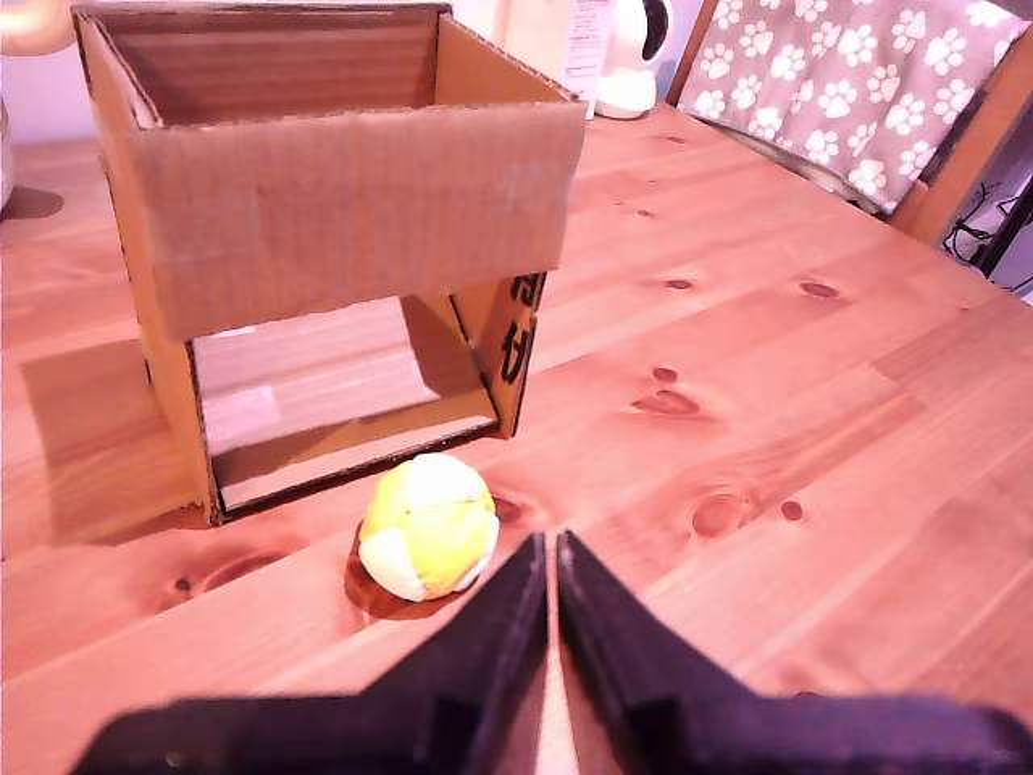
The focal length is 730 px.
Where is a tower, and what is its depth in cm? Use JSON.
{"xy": [347, 225], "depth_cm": 24.0}
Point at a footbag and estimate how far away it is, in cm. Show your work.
Location: (430, 523)
Opposite edges: (404, 598), (457, 461)
Size in pixels = √((457 − 404)² + (598 − 461)²) = 147 px
True size ≈ 5.6 cm
Depth = focal length × true size / size in pixels = 730 × 5.6 / 147 = 27.8 cm
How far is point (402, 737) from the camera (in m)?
0.06
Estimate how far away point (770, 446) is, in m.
0.40
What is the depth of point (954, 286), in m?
0.57
